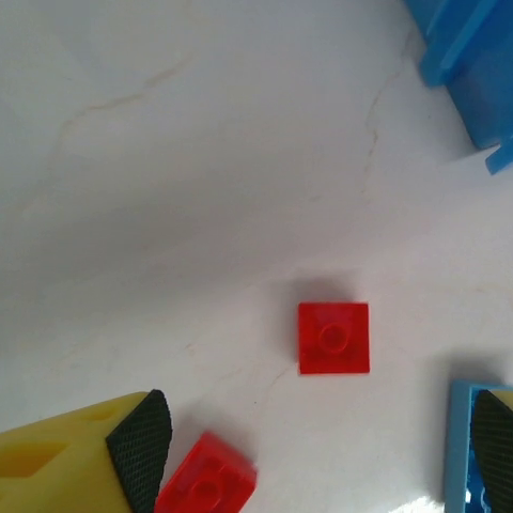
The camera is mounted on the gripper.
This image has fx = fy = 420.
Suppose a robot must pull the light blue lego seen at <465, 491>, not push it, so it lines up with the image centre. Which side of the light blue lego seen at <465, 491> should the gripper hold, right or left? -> left
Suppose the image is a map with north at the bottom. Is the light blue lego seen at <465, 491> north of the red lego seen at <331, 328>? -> yes
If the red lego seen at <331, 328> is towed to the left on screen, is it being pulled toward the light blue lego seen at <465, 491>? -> no
